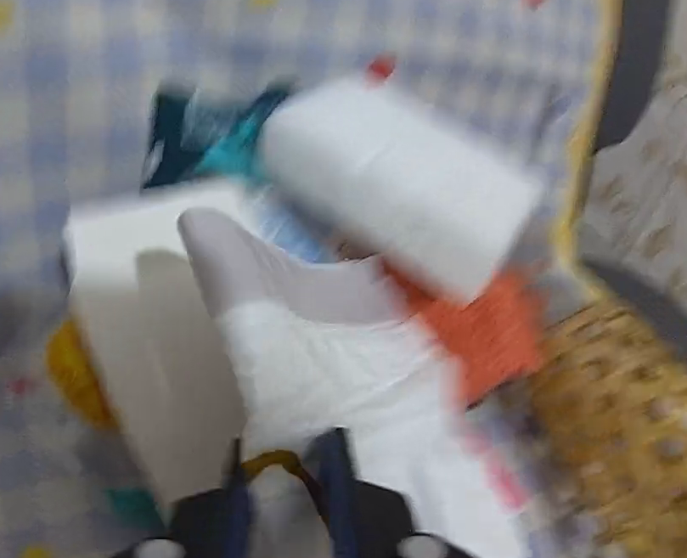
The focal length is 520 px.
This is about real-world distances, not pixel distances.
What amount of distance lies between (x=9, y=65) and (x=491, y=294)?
0.210 metres

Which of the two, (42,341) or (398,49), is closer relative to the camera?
(42,341)

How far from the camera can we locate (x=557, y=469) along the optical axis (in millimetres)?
232

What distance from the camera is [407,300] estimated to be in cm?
21.4

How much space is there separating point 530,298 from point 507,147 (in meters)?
0.104

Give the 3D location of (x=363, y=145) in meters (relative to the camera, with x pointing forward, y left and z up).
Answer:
(0.195, -0.008, 0.051)

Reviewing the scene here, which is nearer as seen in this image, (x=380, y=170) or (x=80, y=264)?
(x=80, y=264)

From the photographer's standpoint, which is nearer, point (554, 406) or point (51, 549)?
point (51, 549)

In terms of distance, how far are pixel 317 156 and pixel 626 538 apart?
20.0 cm

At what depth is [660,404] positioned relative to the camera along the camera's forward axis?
18.4 centimetres

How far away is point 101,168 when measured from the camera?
0.629 ft

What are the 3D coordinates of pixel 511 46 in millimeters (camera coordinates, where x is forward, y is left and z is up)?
(288, -105, 143)

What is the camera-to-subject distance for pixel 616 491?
18.9 centimetres

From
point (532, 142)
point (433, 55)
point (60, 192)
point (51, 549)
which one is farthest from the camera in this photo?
point (532, 142)

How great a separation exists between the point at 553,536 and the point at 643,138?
1.559 feet

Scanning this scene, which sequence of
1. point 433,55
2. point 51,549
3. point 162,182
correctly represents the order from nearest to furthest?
point 51,549 → point 162,182 → point 433,55

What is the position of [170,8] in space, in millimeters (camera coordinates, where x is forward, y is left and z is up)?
(178, 64, 108)

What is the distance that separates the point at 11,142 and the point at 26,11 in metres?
0.050

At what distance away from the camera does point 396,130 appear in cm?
20.4

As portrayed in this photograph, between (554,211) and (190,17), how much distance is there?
1.011 feet

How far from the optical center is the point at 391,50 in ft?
0.811

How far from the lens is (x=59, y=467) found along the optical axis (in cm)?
16.4

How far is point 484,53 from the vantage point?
0.919ft
